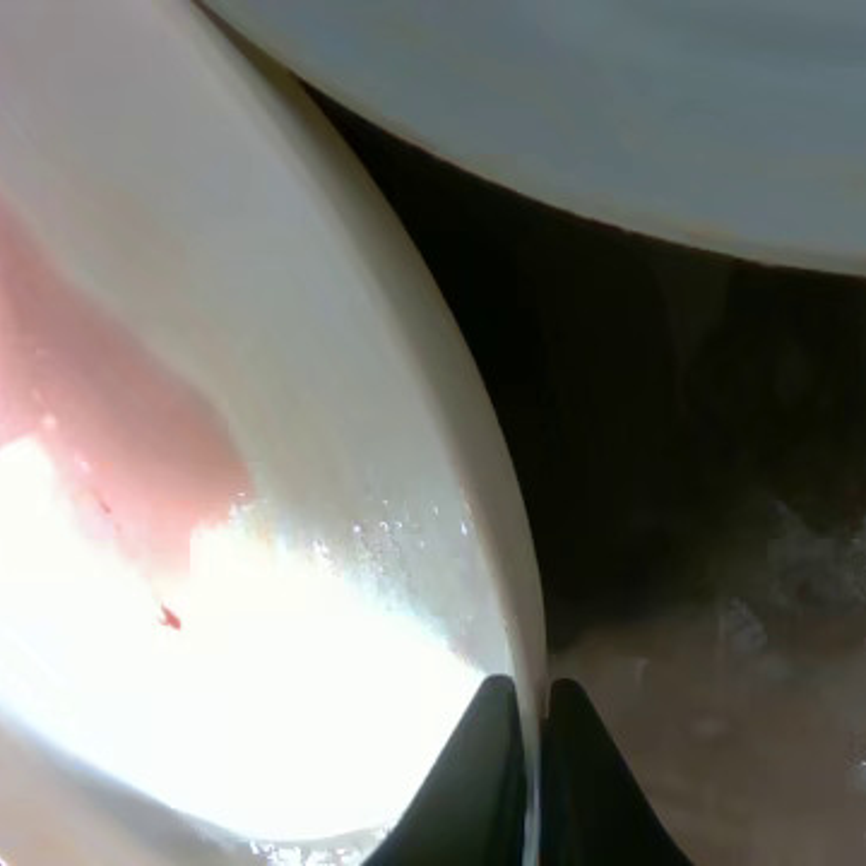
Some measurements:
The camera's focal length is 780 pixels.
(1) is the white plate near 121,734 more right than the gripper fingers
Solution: no
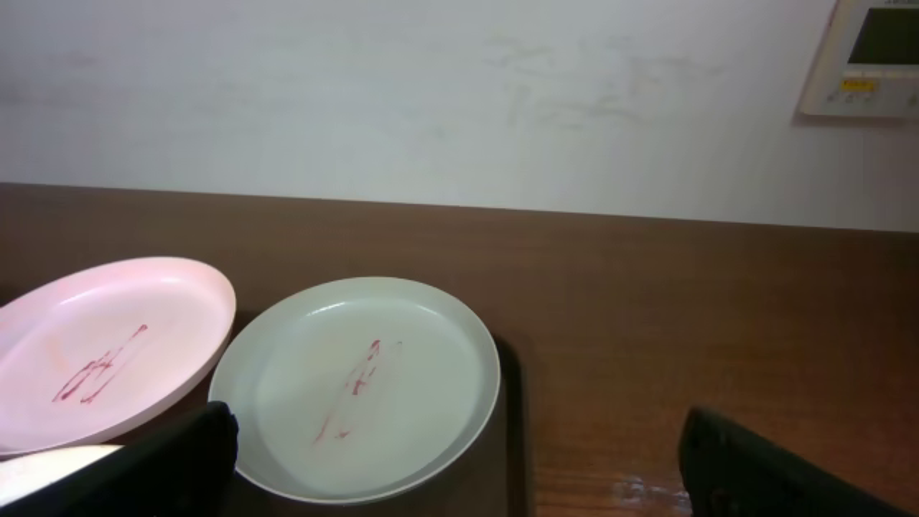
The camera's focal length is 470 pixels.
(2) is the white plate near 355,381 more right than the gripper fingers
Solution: no
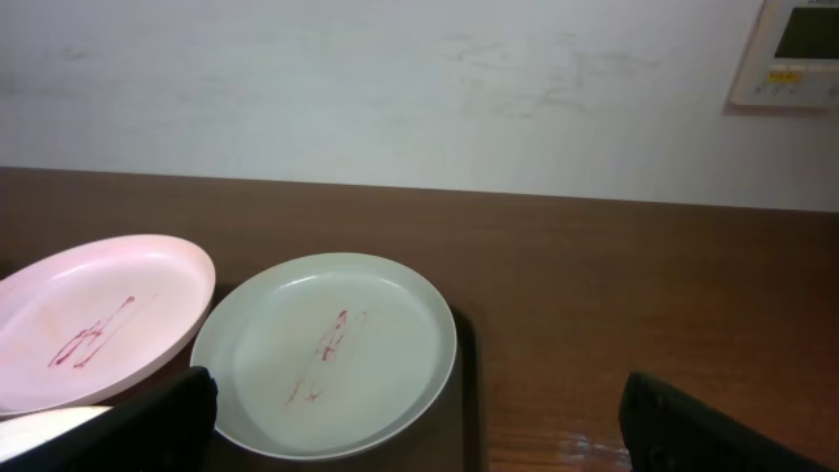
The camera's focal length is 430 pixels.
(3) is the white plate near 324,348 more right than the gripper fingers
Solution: no
